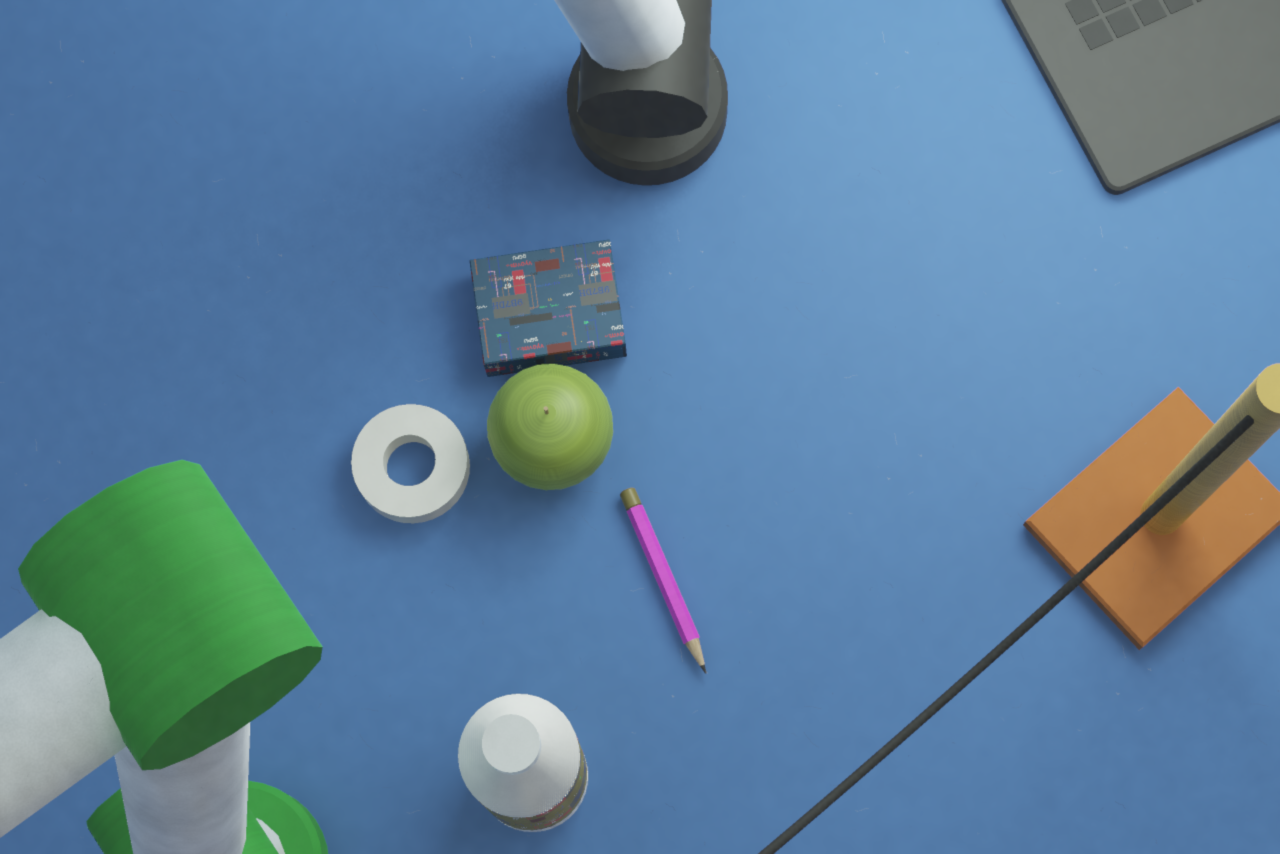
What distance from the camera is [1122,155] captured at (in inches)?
56.97

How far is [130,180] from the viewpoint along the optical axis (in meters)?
1.469

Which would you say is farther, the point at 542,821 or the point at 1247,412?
the point at 542,821

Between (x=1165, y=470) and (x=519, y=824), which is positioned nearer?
(x=519, y=824)

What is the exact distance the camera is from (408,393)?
143.2 centimetres

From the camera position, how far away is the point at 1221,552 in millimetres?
1382

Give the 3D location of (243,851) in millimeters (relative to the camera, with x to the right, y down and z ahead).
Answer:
(-201, 215, 1178)

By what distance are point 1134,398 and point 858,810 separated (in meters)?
0.304

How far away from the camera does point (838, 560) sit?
1.401m

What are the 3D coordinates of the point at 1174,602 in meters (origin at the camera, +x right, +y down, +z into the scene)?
(0.316, 0.104, 1.376)

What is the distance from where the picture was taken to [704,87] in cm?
135.7

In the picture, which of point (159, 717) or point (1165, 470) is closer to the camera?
point (159, 717)

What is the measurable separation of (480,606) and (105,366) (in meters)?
0.279

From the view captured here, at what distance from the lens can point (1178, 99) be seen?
4.775 feet

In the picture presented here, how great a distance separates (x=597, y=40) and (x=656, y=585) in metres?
0.329

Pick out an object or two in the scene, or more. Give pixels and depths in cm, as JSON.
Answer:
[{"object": "pencil", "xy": [662, 573], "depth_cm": 139.2}]

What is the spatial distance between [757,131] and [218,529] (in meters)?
0.736

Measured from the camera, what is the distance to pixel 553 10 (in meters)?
1.491
